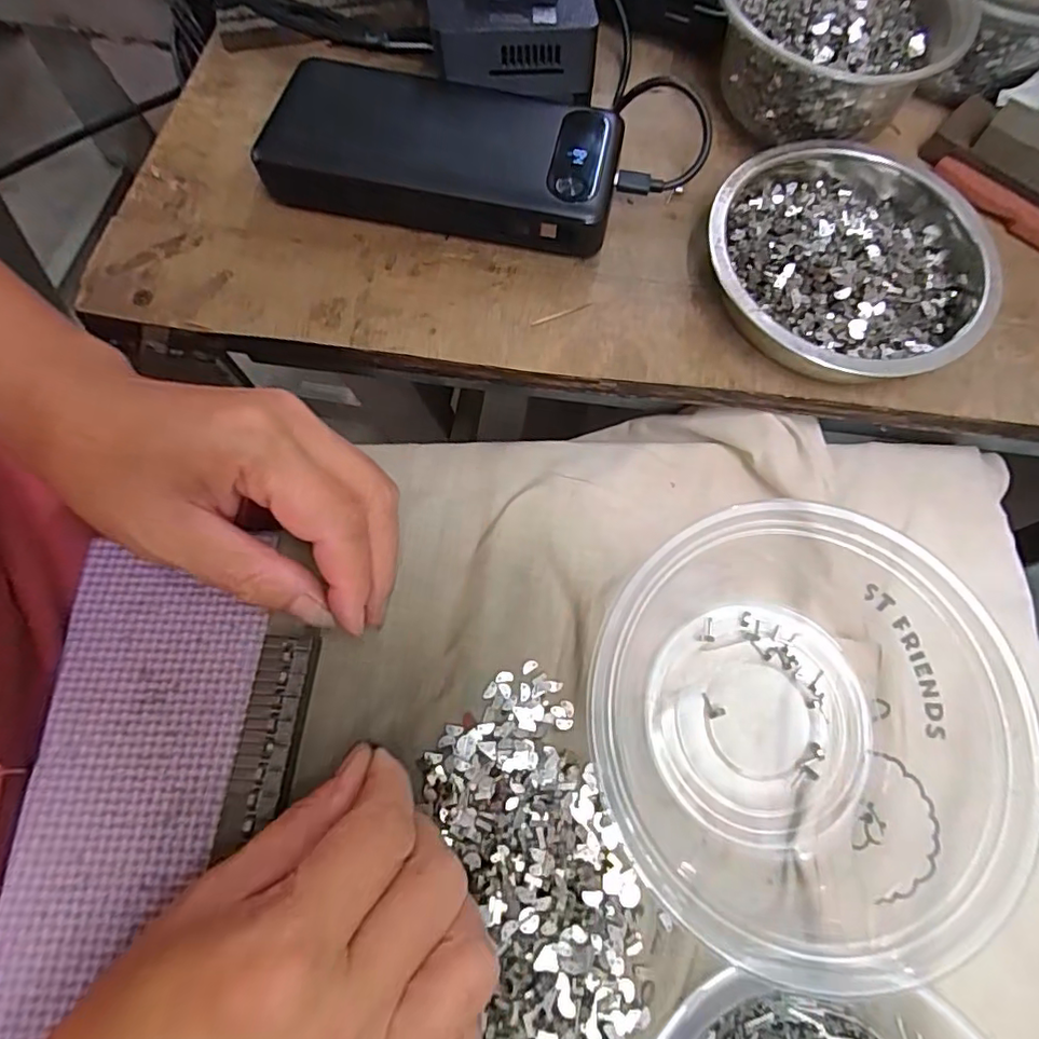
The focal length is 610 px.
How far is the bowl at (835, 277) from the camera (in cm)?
26.7
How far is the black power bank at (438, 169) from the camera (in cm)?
28.3
